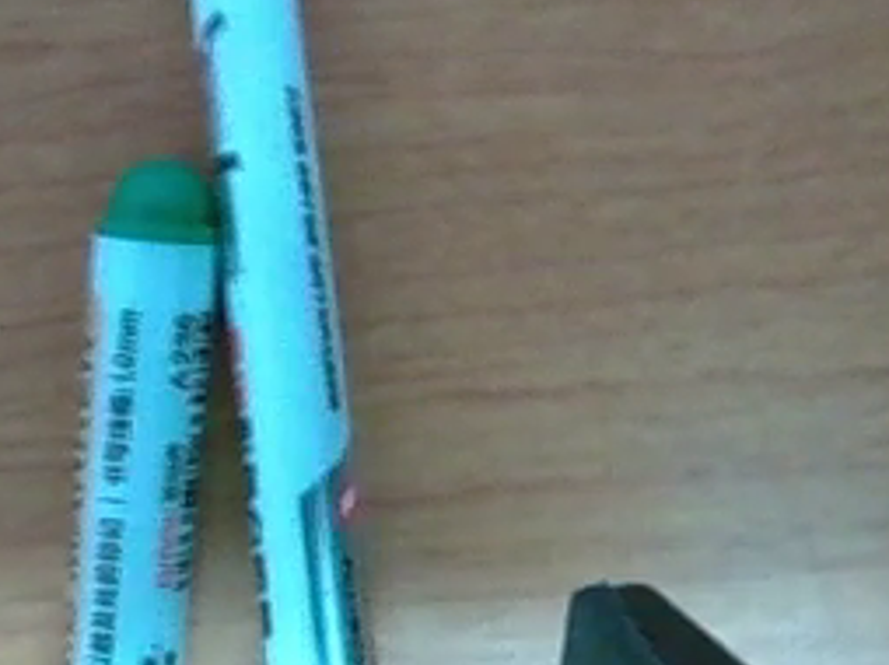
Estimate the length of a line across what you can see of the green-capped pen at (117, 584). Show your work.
Real size ≈ 1.0 cm
Edges: (77, 582), (186, 588)
Size in the image = √((186 − 77)² + (588 − 582)²) = 109 px
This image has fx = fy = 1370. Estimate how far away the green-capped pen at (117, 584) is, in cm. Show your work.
Distance = focal length × real size ÷ size in the image = 1370 × 1.0 ÷ 109 = 12.6 cm
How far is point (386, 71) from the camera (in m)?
0.14
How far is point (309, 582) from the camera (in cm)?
12.5
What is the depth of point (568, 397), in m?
0.13
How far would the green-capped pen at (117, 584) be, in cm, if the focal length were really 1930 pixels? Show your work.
Distance = focal length × real size ÷ size in the image = 1930 × 1.0 ÷ 109 = 17.7 cm
